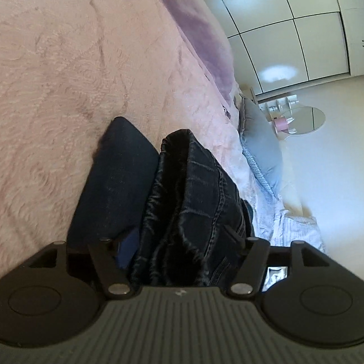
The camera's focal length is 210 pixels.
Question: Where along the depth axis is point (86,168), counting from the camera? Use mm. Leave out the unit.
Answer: 136

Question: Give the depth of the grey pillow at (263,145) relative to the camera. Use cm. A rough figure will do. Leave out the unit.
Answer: 84

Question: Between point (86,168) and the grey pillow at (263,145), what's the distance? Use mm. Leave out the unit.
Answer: 834

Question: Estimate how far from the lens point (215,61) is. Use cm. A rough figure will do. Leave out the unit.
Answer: 57

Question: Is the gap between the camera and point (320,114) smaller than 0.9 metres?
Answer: No

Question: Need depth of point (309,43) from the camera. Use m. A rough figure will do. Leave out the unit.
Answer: 1.42

